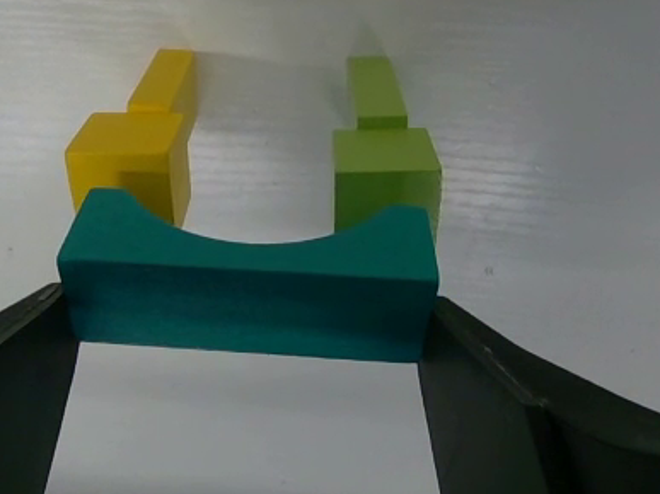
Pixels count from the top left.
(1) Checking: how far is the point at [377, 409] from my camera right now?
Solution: From the viewpoint of this photo, the point at [377, 409] is 0.302 meters away.
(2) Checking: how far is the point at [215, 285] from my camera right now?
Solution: From the viewpoint of this photo, the point at [215, 285] is 0.134 meters away.
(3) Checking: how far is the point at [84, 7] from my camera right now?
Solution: From the viewpoint of this photo, the point at [84, 7] is 0.204 meters away.
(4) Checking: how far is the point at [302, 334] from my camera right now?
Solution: From the viewpoint of this photo, the point at [302, 334] is 0.142 meters away.
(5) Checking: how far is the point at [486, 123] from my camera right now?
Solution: From the viewpoint of this photo, the point at [486, 123] is 0.229 meters away.
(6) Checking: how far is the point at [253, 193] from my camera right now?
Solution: From the viewpoint of this photo, the point at [253, 193] is 0.242 meters away.
